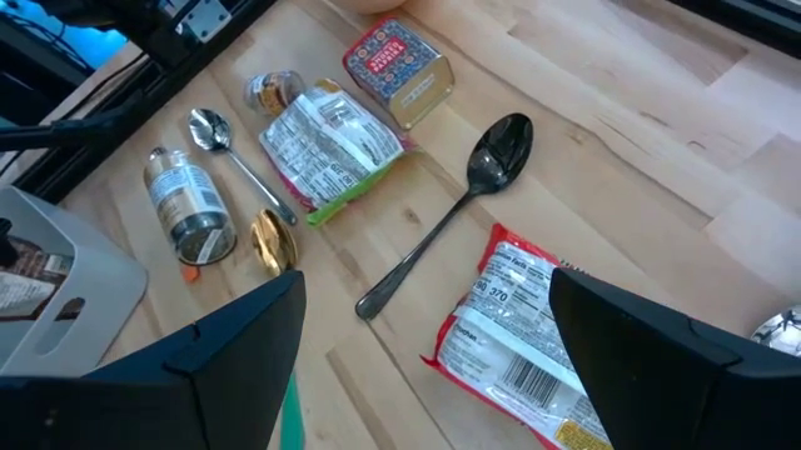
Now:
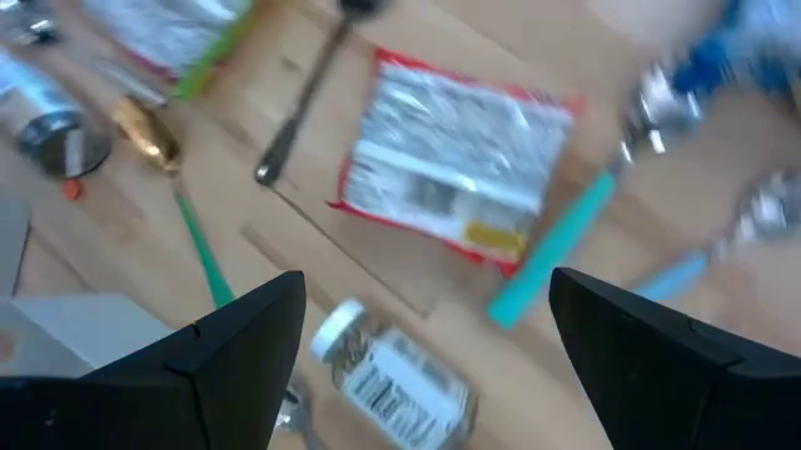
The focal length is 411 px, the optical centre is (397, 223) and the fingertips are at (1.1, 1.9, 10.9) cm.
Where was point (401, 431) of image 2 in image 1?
out of view
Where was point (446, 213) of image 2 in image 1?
[543, 405]
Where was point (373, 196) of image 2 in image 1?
[470, 365]
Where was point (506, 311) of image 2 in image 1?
out of view
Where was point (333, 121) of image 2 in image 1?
[441, 278]
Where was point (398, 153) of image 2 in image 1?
[505, 330]
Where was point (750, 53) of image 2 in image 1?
out of view
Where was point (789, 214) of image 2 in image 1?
out of view
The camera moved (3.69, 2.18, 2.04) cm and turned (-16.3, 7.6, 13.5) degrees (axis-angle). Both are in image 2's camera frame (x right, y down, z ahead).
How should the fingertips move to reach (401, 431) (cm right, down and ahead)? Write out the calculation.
Match in image 1: out of view, so can't triangulate
Depth by eye ≈ 23.5 cm
Right of the camera ≈ 0.2 cm
Down from the camera ≈ 12.1 cm
From the fingertips = (right, down, depth) − fingertips = (0.2, 12.1, 23.5) − (1.1, 1.9, 10.9) = (-0.9, 10.2, 12.6) cm
Between the fingers? no
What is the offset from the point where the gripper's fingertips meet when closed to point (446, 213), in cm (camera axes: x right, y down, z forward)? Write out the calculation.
Match in image 1: (543, 405)
Lens distortion: small
Without the rotation = (543, 405) rotated by (16.3, -7.6, -13.5) degrees = (498, 246)
Disparity in x = 498 − 446 = 52 px
Pixels from centre = 498 − 397 = 101 px
Depth = (focal length × move right − pixels from centre × move ahead) ÷ disparity = (411 × 3.69 − 101 × 2.04) ÷ 52 = (1516.59 − 206.04) ÷ 52 = 1310.55 ÷ 52 = 25.2 cm
Right of the camera = (x − centre x) × depth ÷ focal length = (446 − 397) × 25.2 ÷ 411 = 3.0 cm
Down from the camera = (y − centre y) × depth ÷ focal length = (213 − 223) × 25.2 ÷ 411 = -0.6 cm
From the fingertips = (right, down, depth) − fingertips = (3.0, -0.6, 25.2) − (1.1, 1.9, 10.9) = (1.9, -2.5, 14.3) cm
Between the fingers? no
